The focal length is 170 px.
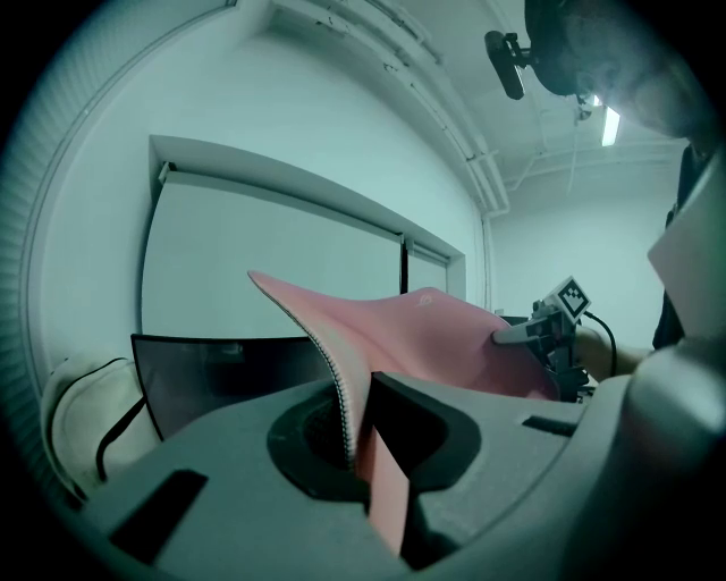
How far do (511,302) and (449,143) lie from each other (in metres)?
2.39

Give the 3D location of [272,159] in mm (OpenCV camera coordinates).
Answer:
(-326, -466, 483)

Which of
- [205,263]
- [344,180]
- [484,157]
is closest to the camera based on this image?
[205,263]

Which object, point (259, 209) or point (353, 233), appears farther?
point (353, 233)

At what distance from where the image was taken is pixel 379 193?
813 millimetres

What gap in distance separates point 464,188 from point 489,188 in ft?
1.20

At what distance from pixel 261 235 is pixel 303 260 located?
0.662 ft

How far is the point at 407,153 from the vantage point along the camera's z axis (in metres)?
1.02

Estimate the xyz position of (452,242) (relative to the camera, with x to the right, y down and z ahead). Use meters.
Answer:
(0.776, -0.420, 1.392)

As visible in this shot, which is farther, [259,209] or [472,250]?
[472,250]

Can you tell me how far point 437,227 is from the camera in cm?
121.6

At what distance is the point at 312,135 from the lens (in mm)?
574

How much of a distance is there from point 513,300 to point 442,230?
6.637 feet

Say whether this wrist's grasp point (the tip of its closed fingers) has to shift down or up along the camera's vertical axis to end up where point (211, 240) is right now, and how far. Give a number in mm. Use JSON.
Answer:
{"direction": "up", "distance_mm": 234}

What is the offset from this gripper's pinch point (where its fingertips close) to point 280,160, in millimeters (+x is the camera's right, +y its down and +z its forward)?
(-309, -522, 389)

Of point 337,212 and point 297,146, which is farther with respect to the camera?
point 337,212

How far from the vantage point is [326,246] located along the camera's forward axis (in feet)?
2.59

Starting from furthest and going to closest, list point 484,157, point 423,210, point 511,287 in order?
point 511,287 → point 484,157 → point 423,210

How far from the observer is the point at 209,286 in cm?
48.8

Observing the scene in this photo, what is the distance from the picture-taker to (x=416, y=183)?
1.06 m

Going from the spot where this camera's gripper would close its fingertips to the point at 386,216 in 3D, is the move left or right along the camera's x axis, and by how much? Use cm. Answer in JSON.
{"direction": "right", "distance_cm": 11.6}

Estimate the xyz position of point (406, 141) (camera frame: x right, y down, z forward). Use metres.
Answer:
(0.318, -1.114, 1.030)

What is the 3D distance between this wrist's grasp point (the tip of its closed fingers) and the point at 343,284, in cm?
75.2

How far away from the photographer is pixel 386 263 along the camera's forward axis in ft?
3.43

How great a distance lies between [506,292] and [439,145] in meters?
2.31

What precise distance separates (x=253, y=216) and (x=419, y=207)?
0.97 meters

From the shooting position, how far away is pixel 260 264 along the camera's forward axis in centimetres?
60.6
